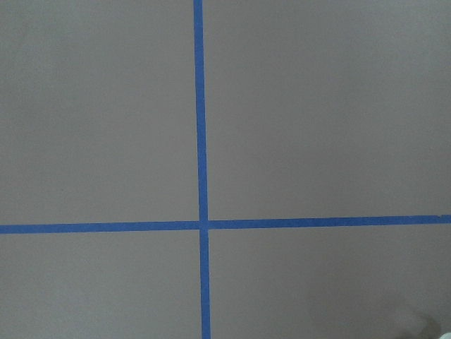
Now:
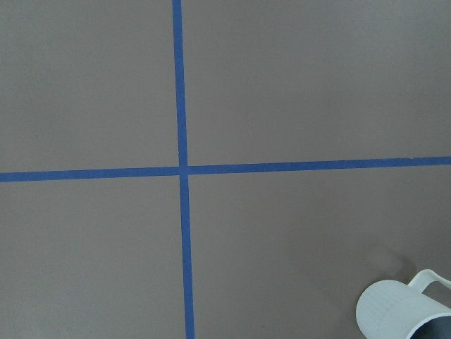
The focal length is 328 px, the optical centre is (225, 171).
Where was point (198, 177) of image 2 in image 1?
[218, 232]
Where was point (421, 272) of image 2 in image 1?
[446, 334]
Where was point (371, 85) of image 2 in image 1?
[399, 140]
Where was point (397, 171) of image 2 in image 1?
[424, 229]
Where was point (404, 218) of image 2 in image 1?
[429, 277]
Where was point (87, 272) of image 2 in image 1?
[107, 323]
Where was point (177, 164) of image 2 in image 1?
[197, 219]
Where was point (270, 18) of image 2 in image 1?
[295, 70]
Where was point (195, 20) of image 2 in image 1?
[218, 74]
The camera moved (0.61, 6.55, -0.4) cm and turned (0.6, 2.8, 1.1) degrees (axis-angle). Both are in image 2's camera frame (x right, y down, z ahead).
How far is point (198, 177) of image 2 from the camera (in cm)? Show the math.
In image 1: (218, 232)
Lens distortion: small
Without the rotation = (218, 232) rotated by (-0.6, -2.8, -1.1) degrees = (203, 236)
Shift in y = 236 - 177 = 59 px
Pixels from centre = 236 - 171 = 65 px
Depth = (focal length · move down - pixels from centre · move ahead) / shift = (328 · 6.55 - 65 · (-0.4)) / 59 = (2148.4 - (-26)) / 59 = 2174.4 / 59 = 36.9 cm
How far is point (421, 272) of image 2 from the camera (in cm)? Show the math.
In image 1: (446, 334)
Lens distortion: small
Without the rotation = (446, 334) rotated by (-0.6, -2.8, -1.1) degrees = (427, 329)
Shift in y = 329 - 272 = 57 px
Pixels from centre = 329 - 171 = 158 px
Depth = (focal length · move down - pixels from centre · move ahead) / shift = (328 · 6.55 - 158 · (-0.4)) / 57 = (2148.4 - (-63.2)) / 57 = 2211.6 / 57 = 38.8 cm
